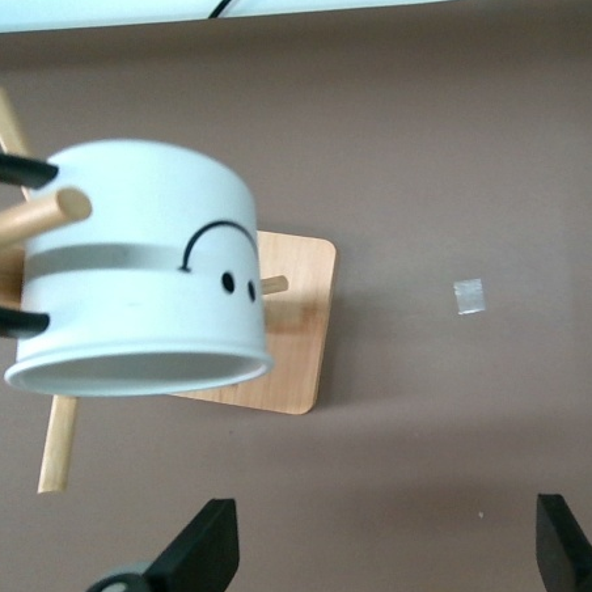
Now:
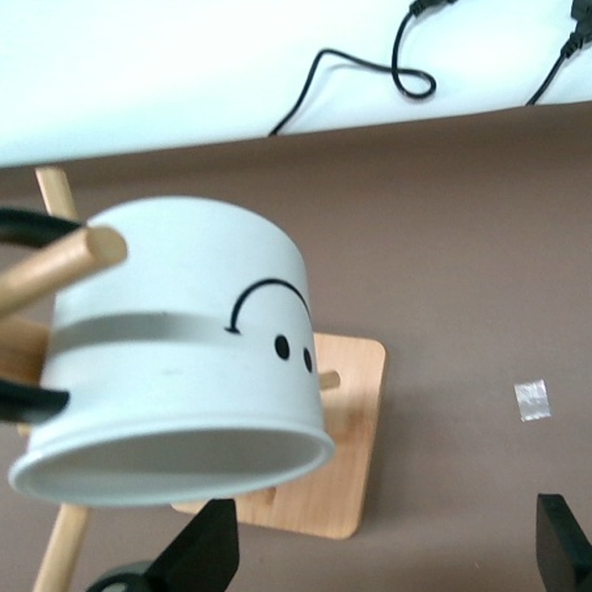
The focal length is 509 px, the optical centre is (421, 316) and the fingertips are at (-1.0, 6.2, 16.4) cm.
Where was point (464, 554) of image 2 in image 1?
[407, 426]
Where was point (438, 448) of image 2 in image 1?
[384, 338]
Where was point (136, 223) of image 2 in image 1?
[94, 166]
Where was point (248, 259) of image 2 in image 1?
[198, 203]
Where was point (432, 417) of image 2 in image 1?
[379, 310]
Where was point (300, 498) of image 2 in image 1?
[261, 382]
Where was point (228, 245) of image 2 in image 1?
[179, 190]
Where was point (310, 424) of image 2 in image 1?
[251, 346]
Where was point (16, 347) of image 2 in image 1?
out of view
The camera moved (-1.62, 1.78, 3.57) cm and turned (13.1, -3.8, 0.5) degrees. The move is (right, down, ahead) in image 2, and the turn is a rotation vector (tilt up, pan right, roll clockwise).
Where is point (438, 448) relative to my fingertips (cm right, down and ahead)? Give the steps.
In image 1: (384, 338)
Lens distortion: small
Corrected for the turn = (384, 338) rotated by (-13.1, 3.8, -0.5) degrees = (418, 458)
Disparity in x = 418 - 438 = -20 px
Pixels from centre = 418 - 421 = -3 px
Depth = (focal length × move right - pixels from centre × move ahead) / disparity = (509 × (-1.62) - (-3) × 3.57) / (-20) = (-824.58 - (-10.71)) / (-20) = -813.87 / (-20) = 40.7 cm
Right of the camera = (x - centre x) × depth / focal length = (438 - 421) × 40.7 / 509 = 1.4 cm
Down from the camera = (y - centre y) × depth / focal length = (448 - 316) × 40.7 / 509 = 10.6 cm
From the fingertips = (right, down, depth) - fingertips = (1.4, 10.6, 40.7) - (-1.0, 6.2, 16.4) = (2.4, 4.4, 24.3) cm
Between the fingers? no
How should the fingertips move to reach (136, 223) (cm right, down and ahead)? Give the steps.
In image 1: (94, 166)
Lens distortion: small
Corrected for the turn = (94, 166) rotated by (-13.1, 3.8, -0.5) degrees = (150, 292)
Disparity in y = 292 - 223 = 69 px
Pixels from centre = 292 - 316 = -24 px
Depth = (focal length × move down - pixels from centre × move ahead) / disparity = (509 × 1.78 - (-24) × 3.57) / 69 = (906.02 - (-85.68)) / 69 = 991.7 / 69 = 14.4 cm
Right of the camera = (x - centre x) × depth / focal length = (136 - 421) × 14.4 / 509 = -8.1 cm
Down from the camera = (y - centre y) × depth / focal length = (223 - 316) × 14.4 / 509 = -2.6 cm
From the fingertips = (right, down, depth) - fingertips = (-8.1, -2.6, 14.4) - (-1.0, 6.2, 16.4) = (-7.1, -8.8, -2.0) cm
Between the fingers? no
